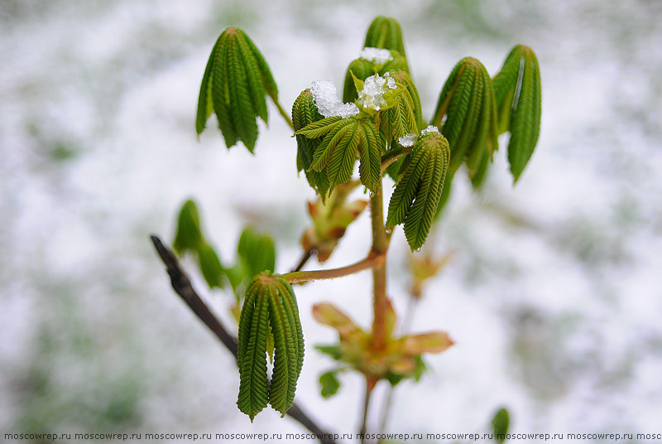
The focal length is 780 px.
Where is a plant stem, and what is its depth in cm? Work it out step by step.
Pixel: (380, 268)
Endpoints: (380, 179), (380, 349)
Size in the image = 349 - 179 = 170 px
Actual size ≈ 5.7 cm
Depth = focal length * actual size / size in the image = 780 * 5.7 / 170 = 26.2 cm
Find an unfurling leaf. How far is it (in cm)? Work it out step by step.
Pixel: (253, 345)
Endpoints: (251, 419), (271, 275)
Size in the image = sqrt((271 - 251)^2 + (419 - 275)^2) = 145 px
Actual size ≈ 4.0 cm
Depth = focal length * actual size / size in the image = 780 * 4.0 / 145 = 21.5 cm
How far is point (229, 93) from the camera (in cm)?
24.3
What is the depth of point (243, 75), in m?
0.24
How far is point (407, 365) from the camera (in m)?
0.28
